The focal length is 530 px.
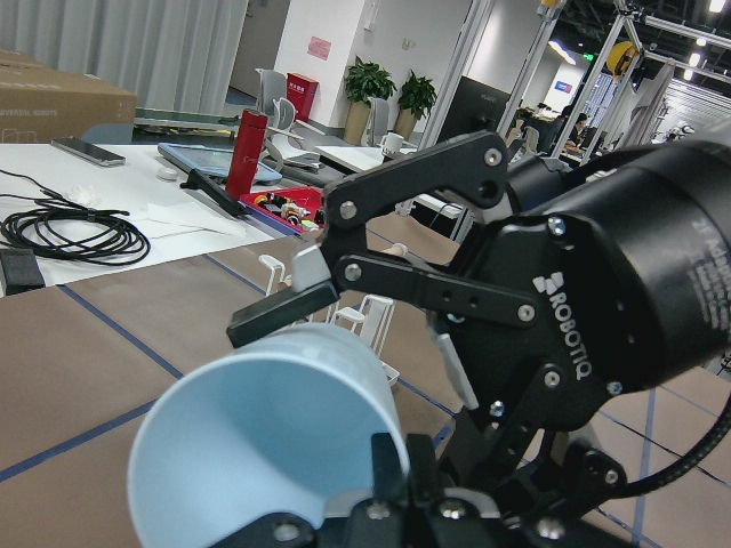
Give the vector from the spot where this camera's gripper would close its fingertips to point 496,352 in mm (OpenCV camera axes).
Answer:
(31, -31, 21)

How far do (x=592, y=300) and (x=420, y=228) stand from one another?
122.5 cm

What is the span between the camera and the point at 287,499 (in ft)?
0.62

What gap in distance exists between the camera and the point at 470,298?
0.559ft

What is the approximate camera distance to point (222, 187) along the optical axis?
4.574 ft

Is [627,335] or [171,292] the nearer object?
[627,335]

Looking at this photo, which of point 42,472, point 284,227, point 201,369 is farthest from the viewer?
point 284,227

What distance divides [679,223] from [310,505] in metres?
0.15

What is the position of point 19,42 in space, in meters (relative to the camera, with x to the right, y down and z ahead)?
(-2.117, -1.421, 3.200)

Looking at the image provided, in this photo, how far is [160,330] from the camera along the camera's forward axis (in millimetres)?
651

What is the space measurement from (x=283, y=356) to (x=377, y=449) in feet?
0.12

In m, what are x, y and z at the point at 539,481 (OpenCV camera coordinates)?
(0.065, 0.078, 0.202)

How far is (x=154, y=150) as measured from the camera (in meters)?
1.50

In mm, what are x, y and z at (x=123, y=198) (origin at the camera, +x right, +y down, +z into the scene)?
(-527, -169, 1142)

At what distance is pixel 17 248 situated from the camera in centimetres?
83.5

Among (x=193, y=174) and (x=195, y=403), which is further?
(x=193, y=174)

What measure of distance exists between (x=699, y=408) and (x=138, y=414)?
0.95 m

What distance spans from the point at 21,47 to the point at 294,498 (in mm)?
3969

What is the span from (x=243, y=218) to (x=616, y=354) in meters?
1.15

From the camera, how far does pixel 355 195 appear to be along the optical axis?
0.16 meters

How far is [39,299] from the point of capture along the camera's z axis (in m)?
0.63

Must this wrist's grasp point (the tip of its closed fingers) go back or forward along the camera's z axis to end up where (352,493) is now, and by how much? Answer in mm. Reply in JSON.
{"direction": "back", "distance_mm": 28}

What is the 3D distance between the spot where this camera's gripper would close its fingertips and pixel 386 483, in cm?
3.5

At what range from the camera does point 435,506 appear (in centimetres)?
11.7

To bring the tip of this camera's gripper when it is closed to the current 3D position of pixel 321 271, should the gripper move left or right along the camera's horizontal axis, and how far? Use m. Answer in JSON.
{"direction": "left", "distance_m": 0.027}

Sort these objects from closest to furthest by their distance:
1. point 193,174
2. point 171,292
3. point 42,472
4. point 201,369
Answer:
point 201,369
point 42,472
point 171,292
point 193,174

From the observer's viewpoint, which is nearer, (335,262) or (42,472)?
(335,262)
